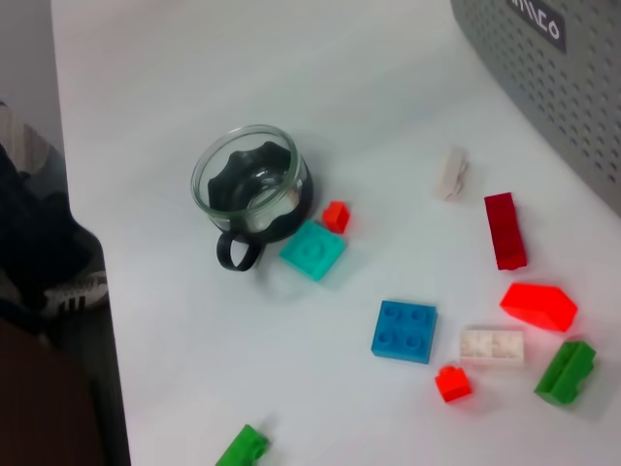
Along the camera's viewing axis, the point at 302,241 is 15.2 in out.
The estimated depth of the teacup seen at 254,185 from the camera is 16.5 in.
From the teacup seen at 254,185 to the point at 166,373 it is 5.5 in.
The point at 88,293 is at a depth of 54.5 in.
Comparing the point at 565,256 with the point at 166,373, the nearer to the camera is the point at 565,256.
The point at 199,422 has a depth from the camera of 13.9 in.
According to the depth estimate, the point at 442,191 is 14.6 in from the camera.
